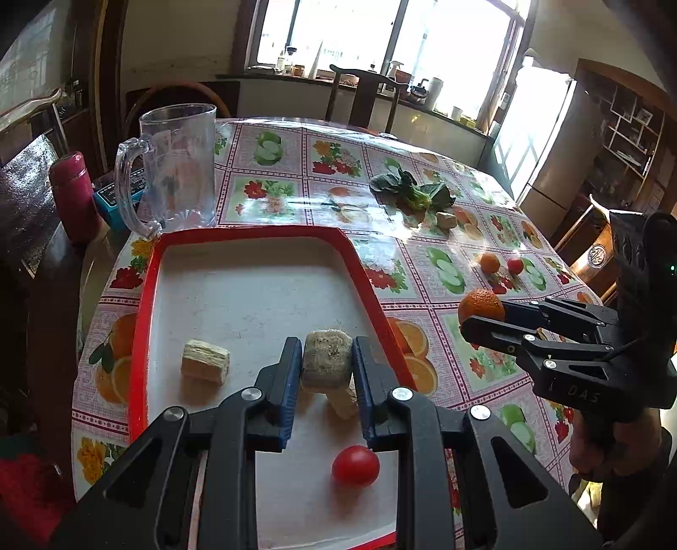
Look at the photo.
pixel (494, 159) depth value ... 1458 millimetres
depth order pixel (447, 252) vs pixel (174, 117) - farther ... Pixel (447, 252)
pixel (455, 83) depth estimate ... 1277 millimetres
